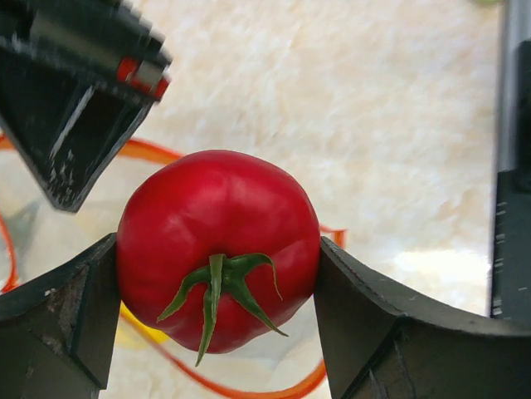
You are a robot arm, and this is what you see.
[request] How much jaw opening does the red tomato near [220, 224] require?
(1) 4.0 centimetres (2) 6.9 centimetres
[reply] (2) 6.9 centimetres
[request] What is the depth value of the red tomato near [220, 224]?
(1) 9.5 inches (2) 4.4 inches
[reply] (2) 4.4 inches
